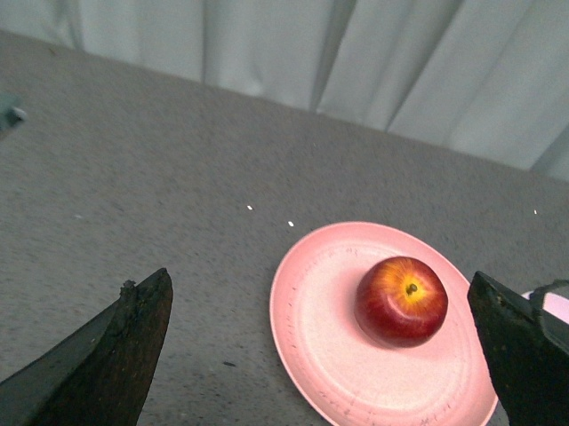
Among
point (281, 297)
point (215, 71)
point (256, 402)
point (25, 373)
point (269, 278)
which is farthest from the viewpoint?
point (215, 71)

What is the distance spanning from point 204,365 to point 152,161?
0.269 meters

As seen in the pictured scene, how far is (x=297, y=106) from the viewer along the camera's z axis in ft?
1.967

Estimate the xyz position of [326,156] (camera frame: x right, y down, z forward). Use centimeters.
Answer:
(6.3, -9.2, 52.6)

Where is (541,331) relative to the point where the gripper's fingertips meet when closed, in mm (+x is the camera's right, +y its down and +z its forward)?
(44, 5, -28)

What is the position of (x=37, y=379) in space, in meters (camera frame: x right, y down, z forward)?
(-0.043, 0.028, 0.062)

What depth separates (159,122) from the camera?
506 millimetres

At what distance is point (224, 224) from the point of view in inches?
15.98

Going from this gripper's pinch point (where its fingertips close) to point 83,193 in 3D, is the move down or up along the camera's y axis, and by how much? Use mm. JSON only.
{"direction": "up", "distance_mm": 46}

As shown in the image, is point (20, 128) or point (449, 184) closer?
point (20, 128)

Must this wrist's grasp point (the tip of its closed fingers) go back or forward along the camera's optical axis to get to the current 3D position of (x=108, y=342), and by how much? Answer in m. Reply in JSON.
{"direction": "back", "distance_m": 0.031}

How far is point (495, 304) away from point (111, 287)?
330mm

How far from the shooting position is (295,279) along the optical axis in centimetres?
36.2

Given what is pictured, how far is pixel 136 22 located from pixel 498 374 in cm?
63.7

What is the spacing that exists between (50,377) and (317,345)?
0.946 ft

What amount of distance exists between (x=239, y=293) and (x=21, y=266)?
0.206 metres

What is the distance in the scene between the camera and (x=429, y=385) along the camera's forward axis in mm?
323

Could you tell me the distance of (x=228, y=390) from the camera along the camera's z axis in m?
0.293

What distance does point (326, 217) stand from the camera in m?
0.443

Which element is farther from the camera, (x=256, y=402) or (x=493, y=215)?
(x=493, y=215)

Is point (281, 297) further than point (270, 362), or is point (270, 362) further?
point (281, 297)

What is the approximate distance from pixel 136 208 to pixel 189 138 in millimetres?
142

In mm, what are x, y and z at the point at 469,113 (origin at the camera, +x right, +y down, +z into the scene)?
(294, -167, 558)

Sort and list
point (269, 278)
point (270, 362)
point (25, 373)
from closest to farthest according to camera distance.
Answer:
1. point (25, 373)
2. point (270, 362)
3. point (269, 278)

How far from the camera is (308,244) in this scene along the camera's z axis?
0.378 m

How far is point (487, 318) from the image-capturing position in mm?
90

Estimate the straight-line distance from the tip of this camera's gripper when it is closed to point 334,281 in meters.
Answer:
0.279
